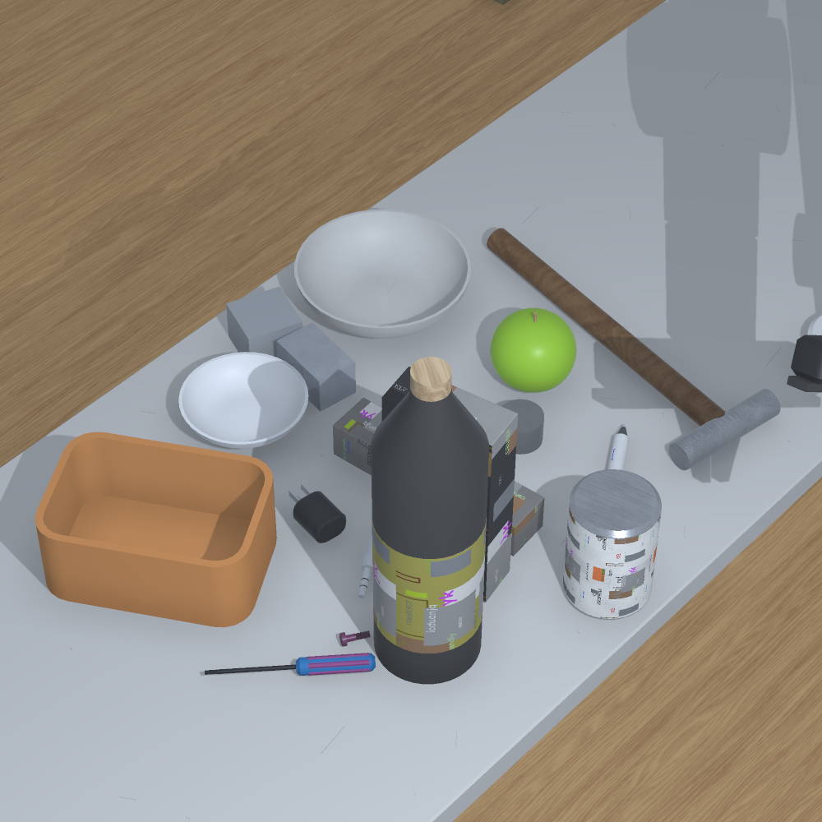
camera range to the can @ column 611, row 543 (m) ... 1.78
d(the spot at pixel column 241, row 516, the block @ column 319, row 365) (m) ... 0.17
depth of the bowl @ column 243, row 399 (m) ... 2.02
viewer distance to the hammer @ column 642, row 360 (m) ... 2.03
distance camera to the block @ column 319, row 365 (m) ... 2.01
